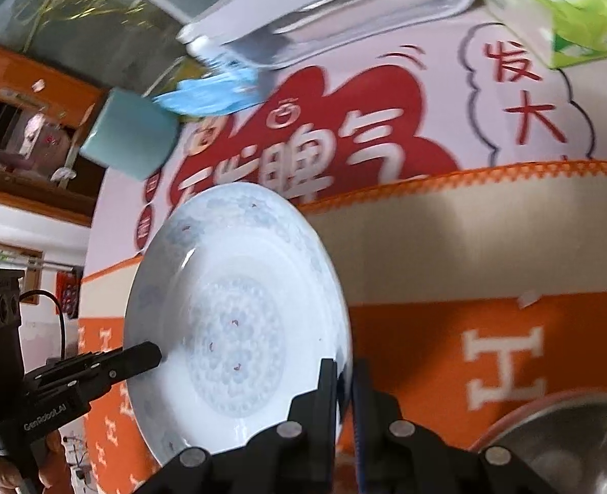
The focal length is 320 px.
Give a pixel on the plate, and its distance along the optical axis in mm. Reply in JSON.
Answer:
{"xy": [238, 328], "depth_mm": 166}

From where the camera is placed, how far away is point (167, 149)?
1.293ft

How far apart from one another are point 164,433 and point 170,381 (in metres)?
0.036

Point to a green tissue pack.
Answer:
[575,4]

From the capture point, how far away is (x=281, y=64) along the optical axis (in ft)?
0.979

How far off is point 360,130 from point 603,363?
0.230 meters

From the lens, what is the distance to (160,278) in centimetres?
19.9

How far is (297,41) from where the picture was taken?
270 millimetres

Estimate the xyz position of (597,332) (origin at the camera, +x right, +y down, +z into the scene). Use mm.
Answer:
(157, 41, 107)

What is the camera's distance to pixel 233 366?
16.3 centimetres

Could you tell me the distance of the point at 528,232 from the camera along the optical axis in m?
0.144

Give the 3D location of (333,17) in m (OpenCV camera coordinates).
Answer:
(0.019, -0.213, 0.229)

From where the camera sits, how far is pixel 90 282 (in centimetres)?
50.9

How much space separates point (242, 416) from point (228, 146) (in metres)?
0.268

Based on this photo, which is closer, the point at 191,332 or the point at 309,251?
the point at 309,251

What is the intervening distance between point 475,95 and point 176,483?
25.9 centimetres

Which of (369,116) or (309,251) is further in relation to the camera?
(369,116)

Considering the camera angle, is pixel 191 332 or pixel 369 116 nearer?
pixel 191 332

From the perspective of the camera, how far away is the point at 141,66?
0.470 meters
